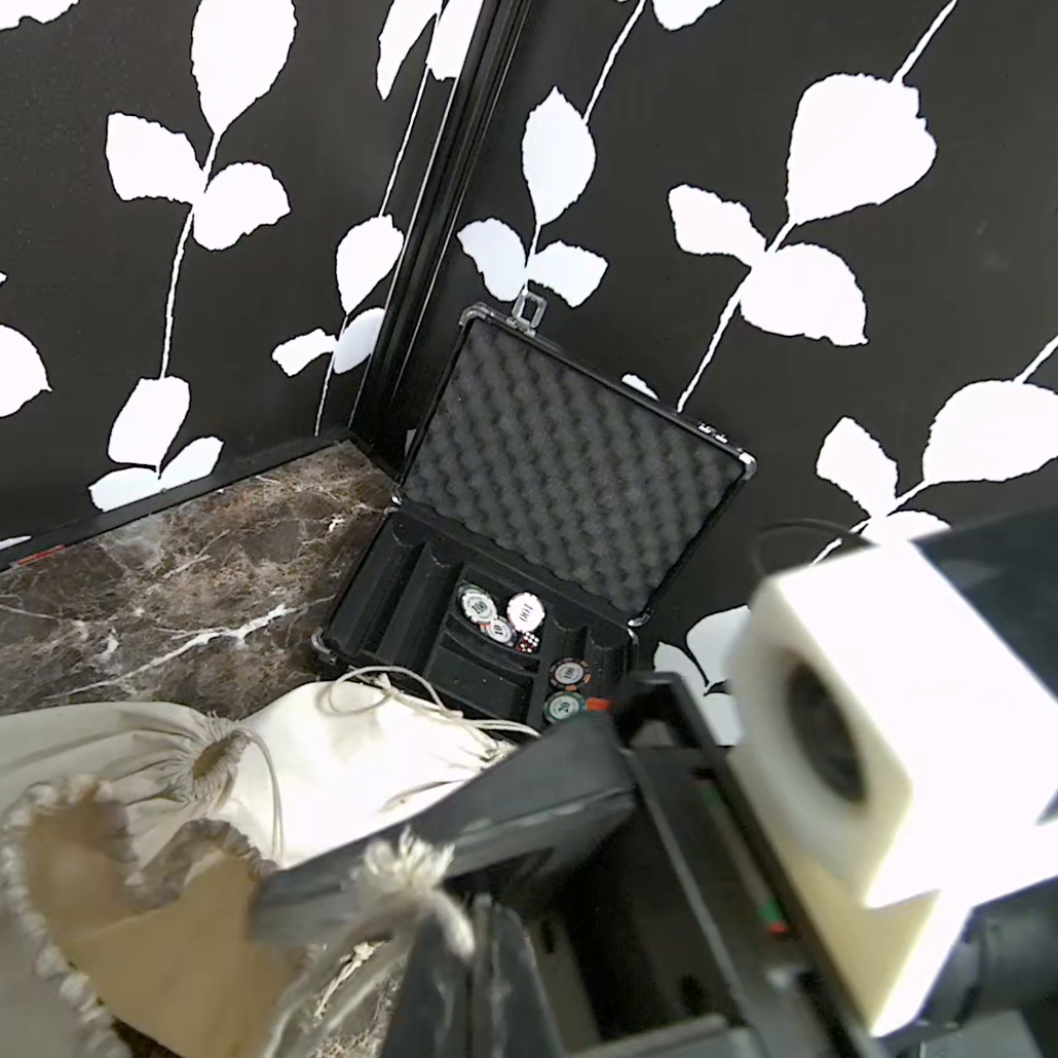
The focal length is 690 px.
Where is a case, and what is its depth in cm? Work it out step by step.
Pixel: (566, 490)
Edge pixels: (402, 481), (652, 606)
Size in the image = √((652 - 402)² + (606 - 481)²) = 280 px
Physical size ≈ 29.6 cm
Depth = focal length × physical size / size in the image = 690 × 29.6 / 280 = 72.9 cm
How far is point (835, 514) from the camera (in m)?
0.64
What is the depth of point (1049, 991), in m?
0.17
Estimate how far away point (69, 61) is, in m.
0.41
